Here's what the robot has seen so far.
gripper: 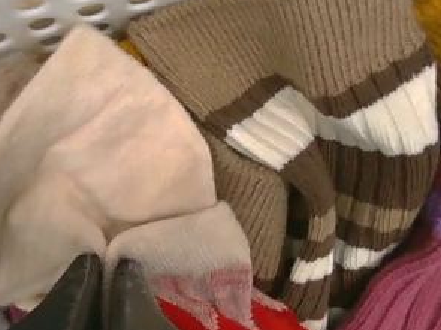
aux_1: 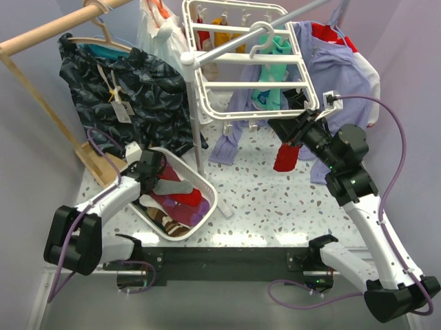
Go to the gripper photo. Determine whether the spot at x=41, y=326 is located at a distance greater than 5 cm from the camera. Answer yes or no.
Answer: yes
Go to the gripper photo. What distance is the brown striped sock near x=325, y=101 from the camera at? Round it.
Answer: 14 cm
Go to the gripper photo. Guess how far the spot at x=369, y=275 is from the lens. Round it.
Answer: 16 cm
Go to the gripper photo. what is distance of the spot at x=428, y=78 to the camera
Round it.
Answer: 14 cm
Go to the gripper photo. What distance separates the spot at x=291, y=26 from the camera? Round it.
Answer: 13 cm
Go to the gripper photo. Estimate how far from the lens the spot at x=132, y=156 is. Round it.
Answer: 13 cm
